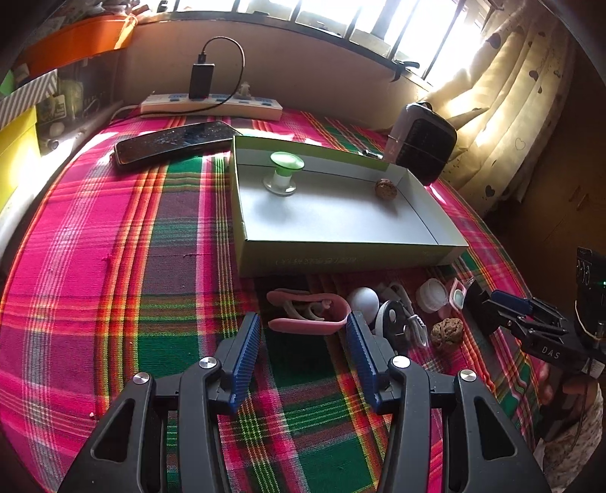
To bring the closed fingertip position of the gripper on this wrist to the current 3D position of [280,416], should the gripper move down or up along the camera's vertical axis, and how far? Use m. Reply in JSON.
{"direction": "down", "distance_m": 0.049}

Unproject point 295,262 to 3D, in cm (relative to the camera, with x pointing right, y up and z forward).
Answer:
(-0.4, -0.3, 14.8)

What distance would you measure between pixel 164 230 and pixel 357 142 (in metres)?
0.409

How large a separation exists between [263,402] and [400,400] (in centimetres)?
7.4

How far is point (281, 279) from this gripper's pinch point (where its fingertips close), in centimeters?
3.7

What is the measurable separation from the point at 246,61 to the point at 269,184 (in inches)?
16.24

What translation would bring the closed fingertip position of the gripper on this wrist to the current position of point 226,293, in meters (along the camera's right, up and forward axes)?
(-0.047, 0.013, 0.009)

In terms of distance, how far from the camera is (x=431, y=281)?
0.592 feet

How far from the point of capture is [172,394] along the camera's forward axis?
6.1 centimetres

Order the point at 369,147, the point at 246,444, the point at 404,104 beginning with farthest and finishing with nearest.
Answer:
the point at 404,104 → the point at 369,147 → the point at 246,444

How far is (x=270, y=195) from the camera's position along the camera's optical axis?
0.213 metres

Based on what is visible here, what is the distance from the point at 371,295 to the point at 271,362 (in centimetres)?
7.3

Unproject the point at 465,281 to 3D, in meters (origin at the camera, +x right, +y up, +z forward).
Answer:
(0.198, -0.029, 0.234)

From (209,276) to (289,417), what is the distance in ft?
0.326

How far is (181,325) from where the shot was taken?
117 millimetres

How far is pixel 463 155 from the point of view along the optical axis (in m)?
0.637

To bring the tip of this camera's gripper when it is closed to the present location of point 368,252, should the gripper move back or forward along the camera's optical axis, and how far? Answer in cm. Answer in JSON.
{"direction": "forward", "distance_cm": 3.2}

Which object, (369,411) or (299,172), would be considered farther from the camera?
(299,172)

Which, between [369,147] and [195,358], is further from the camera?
[369,147]

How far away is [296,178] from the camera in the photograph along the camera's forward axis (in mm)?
245

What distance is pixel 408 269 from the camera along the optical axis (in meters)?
0.209

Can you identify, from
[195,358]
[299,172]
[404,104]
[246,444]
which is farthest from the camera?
[404,104]

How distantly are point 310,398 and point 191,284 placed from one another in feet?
0.325

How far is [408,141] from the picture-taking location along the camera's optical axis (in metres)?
0.305

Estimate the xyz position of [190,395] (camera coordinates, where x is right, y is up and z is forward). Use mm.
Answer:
(-35, -42, 57)

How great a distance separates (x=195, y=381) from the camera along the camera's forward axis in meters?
0.063

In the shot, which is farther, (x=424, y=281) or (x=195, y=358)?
(x=424, y=281)
